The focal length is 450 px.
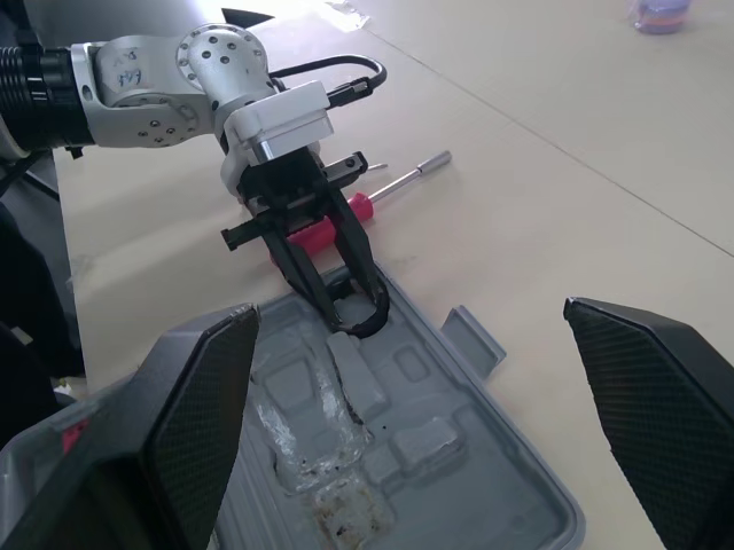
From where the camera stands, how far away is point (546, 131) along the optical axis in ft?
1.394

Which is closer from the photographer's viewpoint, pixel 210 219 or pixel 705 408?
pixel 705 408

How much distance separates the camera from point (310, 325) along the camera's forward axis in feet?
0.987

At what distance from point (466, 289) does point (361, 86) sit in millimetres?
155

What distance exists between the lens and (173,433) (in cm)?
6.1

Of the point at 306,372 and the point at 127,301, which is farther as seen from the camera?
the point at 127,301

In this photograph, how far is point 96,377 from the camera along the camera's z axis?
0.309m

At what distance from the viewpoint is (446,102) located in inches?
18.91

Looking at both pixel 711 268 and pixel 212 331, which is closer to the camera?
pixel 212 331

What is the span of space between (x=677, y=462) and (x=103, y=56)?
336 millimetres

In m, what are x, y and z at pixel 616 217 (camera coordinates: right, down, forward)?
(0.188, -0.045, 0.339)

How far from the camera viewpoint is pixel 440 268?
1.088 ft

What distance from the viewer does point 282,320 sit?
0.305m

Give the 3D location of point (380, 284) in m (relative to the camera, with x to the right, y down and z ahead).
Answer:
(0.007, 0.005, 0.292)

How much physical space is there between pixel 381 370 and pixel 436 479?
0.068 metres

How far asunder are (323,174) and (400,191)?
0.394 ft

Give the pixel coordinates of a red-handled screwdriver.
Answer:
(326, 233)

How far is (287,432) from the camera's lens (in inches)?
10.15
